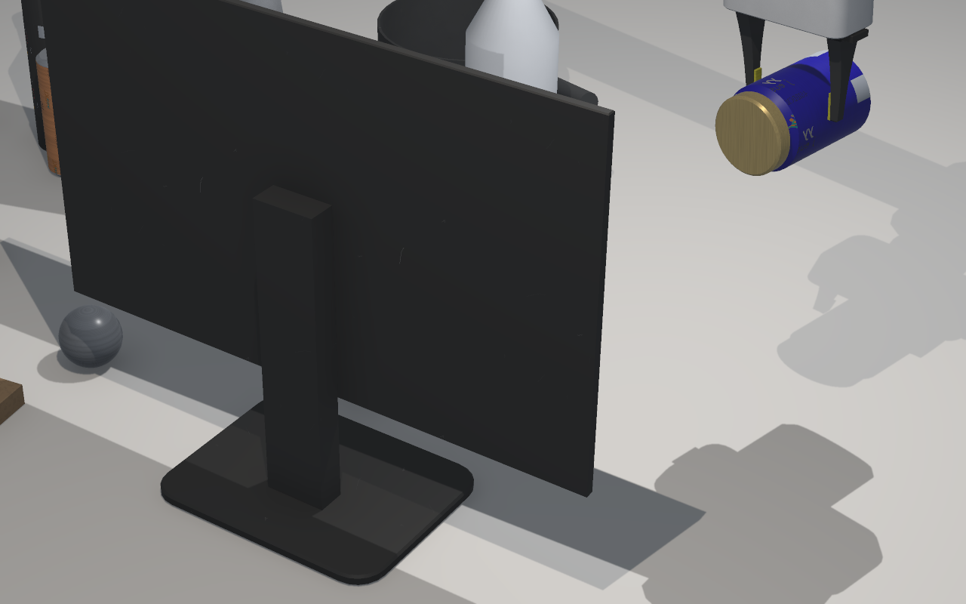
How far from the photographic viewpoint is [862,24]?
4.646 ft

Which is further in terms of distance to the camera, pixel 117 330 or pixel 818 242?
pixel 818 242

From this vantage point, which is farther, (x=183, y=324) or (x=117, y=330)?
(x=117, y=330)

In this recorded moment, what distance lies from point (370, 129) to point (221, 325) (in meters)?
0.269

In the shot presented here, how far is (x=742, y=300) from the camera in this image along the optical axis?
1827mm

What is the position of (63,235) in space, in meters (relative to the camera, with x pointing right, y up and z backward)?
(-0.422, 0.067, -1.911)

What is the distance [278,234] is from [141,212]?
0.171 meters

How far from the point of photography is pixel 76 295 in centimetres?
181.5

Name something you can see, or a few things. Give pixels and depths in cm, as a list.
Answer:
- ball (90, 336): 167.7 cm
- jar (788, 116): 144.3 cm

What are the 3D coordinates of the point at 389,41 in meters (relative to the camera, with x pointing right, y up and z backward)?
(-0.101, 0.281, -2.043)

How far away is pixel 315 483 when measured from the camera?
151.9 centimetres

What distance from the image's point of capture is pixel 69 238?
1.595 m

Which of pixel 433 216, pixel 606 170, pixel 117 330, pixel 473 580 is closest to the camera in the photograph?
pixel 606 170

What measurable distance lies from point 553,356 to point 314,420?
23.3 cm

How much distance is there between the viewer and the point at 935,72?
7.438ft

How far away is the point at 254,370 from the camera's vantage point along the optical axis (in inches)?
67.48

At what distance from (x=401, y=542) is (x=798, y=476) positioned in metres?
0.345

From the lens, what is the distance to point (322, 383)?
4.822 feet
